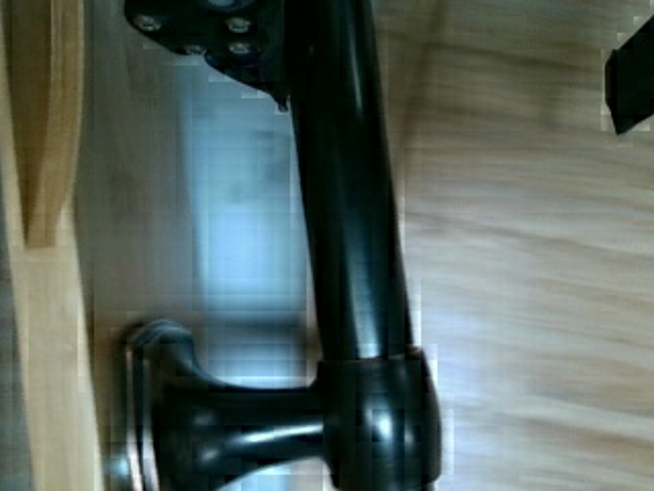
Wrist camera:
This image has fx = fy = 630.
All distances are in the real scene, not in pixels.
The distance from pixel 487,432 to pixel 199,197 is 12.5 centimetres.
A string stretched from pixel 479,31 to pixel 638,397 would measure 13.0 centimetres.
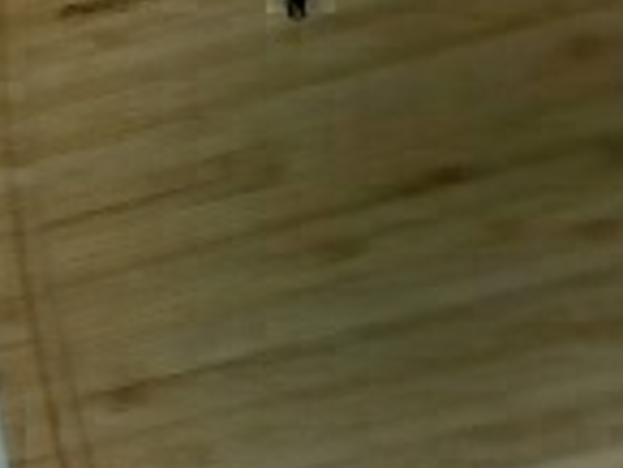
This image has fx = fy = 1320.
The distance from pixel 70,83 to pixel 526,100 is 14.5 centimetres.
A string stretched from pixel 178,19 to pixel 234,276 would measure 8.8 centimetres.
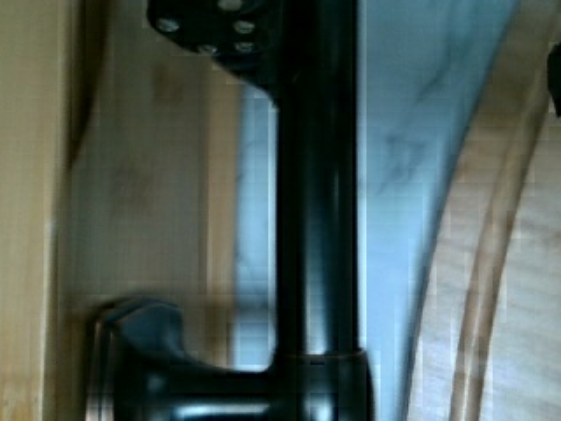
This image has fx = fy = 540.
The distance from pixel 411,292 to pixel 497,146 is 6.4 centimetres.
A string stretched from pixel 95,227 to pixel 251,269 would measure 10.3 centimetres.
